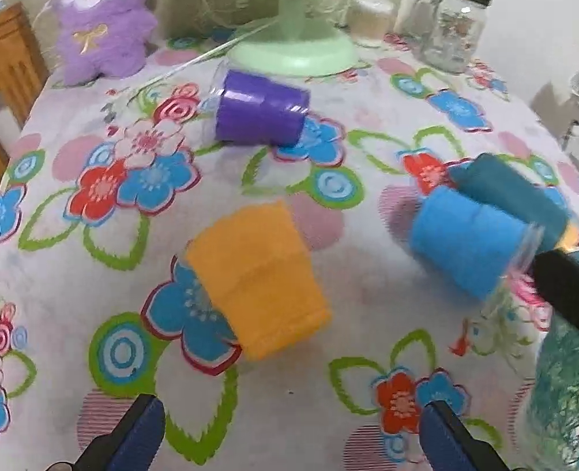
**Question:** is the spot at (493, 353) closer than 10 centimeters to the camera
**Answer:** No.

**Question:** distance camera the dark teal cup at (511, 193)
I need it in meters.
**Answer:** 0.244

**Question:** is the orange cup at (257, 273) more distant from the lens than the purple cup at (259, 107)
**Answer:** No.

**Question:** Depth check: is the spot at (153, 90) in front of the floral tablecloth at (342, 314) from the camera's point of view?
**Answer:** No.

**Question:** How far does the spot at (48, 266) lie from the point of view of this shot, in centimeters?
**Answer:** 23.2

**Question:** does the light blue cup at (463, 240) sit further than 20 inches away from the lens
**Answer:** No.

